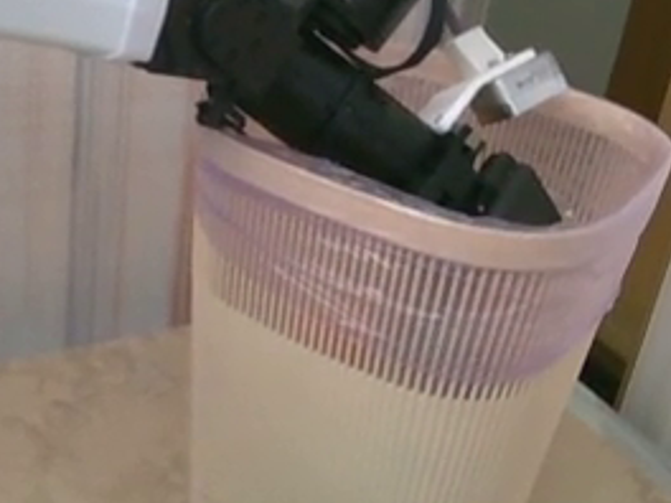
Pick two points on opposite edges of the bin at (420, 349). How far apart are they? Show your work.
Real size ≈ 23.1 cm
Edge pixels: (192, 351), (583, 358)
Apparent size = sqrt((583 - 192)^2 + (358 - 351)^2) = 391 px
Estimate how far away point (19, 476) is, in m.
0.712
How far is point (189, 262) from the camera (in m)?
0.961
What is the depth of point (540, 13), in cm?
246.1
